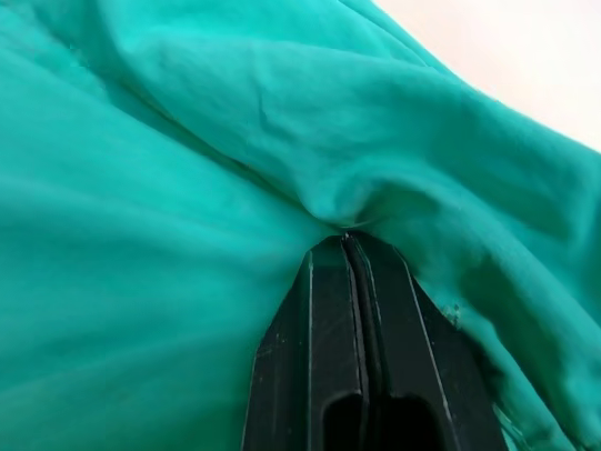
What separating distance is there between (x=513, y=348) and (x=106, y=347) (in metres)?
0.071

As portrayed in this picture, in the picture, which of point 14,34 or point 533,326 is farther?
point 14,34

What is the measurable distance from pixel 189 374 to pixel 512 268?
0.060 metres

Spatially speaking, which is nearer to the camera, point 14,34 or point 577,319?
point 577,319

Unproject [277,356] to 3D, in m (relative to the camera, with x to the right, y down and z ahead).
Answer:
(-0.003, 0.019, 0.064)

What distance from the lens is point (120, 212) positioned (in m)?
0.085

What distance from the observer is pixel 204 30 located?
0.097m

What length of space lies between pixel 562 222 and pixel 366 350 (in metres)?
0.048

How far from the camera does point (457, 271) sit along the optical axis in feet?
0.256

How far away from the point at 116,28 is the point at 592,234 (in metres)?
0.107

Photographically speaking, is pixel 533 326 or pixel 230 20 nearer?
pixel 533 326

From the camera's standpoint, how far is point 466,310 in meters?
0.077

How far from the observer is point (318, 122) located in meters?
0.085

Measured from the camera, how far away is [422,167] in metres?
0.086

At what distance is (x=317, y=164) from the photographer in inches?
3.41

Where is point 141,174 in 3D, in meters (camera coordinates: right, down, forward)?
(-0.032, -0.010, 0.089)

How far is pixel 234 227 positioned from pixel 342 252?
0.087 ft

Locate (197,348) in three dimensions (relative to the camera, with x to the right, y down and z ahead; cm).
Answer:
(-1.9, 2.2, 8.1)

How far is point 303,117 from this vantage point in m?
0.086

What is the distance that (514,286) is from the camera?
2.86 inches
